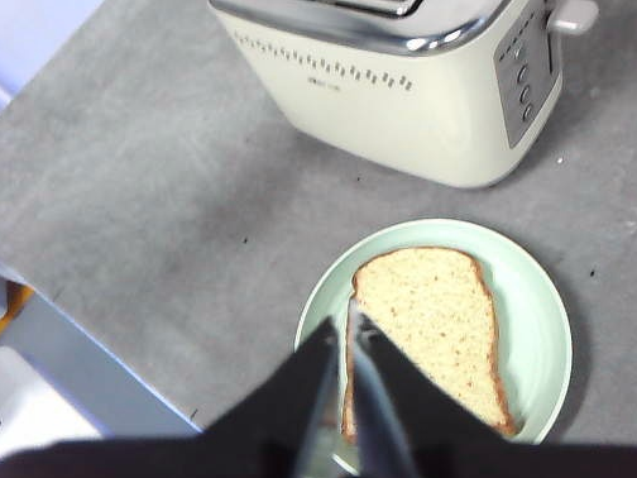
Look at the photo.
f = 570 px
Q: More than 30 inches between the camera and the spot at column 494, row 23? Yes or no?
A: no
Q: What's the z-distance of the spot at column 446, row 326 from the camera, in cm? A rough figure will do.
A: 41 centimeters
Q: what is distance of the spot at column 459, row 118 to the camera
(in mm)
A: 382 millimeters
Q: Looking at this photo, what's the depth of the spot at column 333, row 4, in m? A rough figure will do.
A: 0.37 meters
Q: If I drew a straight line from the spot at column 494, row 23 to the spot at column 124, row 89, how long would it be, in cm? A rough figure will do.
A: 54 centimeters
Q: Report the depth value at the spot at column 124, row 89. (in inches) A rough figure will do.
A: 29 inches
